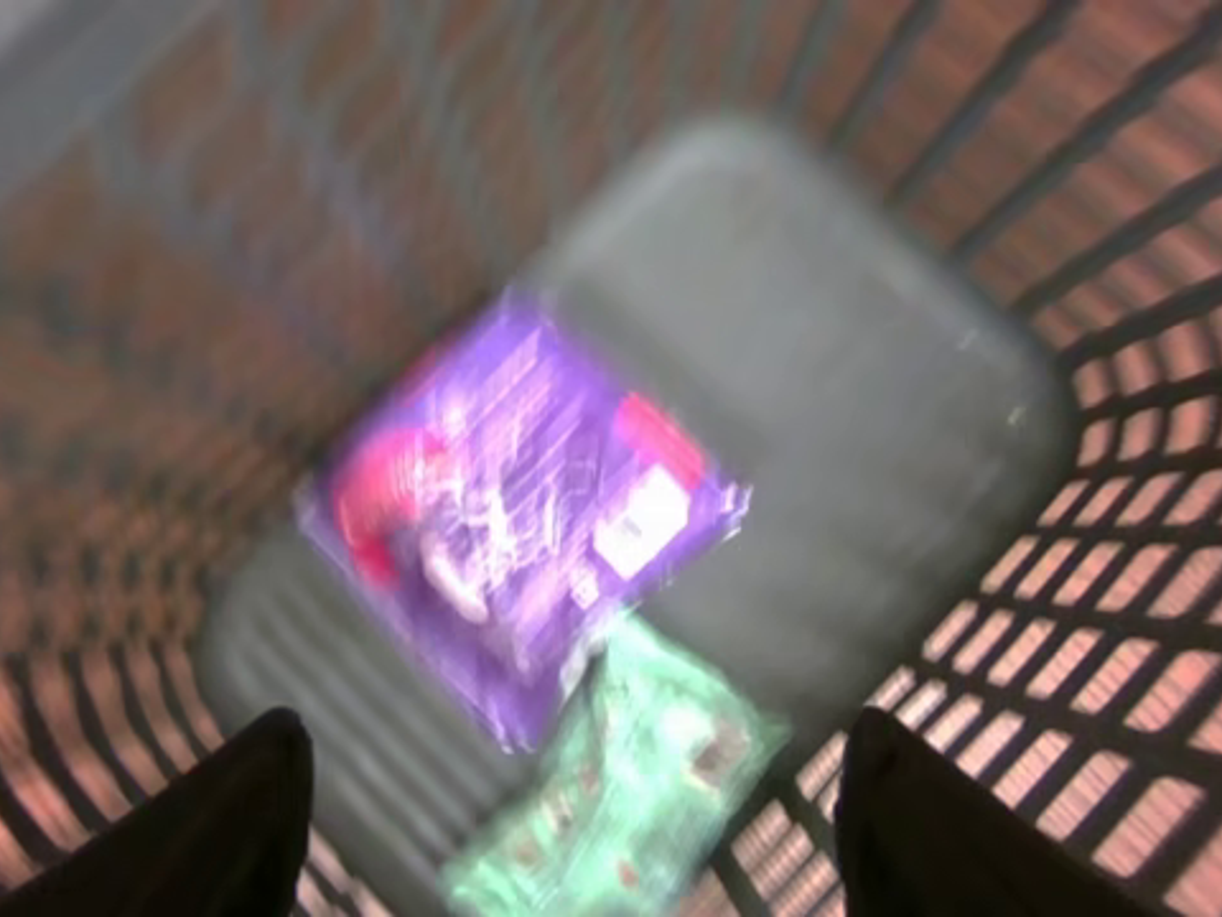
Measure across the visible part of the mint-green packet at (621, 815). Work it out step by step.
Real size ≈ 7.2 cm
Endpoints: (542, 760), (697, 867)
Size in pixels = √((697 - 542)² + (867 - 760)²) = 188 px
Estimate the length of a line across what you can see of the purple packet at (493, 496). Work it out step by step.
Real size ≈ 12.4 cm
Endpoints: (388, 400), (615, 608)
Size in pixels = √((615 - 388)² + (608 - 400)²) = 308 px
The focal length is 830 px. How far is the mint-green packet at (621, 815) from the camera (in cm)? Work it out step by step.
Distance = focal length × real size / size in pixels = 830 × 7.2 / 188 = 31.8 cm
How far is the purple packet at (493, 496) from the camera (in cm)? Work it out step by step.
Distance = focal length × real size / size in pixels = 830 × 12.4 / 308 = 33.4 cm
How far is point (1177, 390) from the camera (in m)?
0.291
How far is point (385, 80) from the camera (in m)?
0.208
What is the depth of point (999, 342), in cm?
35.6
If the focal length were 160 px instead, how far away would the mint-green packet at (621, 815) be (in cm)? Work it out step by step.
Distance = focal length × real size / size in pixels = 160 × 7.2 / 188 = 6.1 cm
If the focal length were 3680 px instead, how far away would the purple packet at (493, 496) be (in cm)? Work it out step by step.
Distance = focal length × real size / size in pixels = 3680 × 12.4 / 308 = 148.2 cm
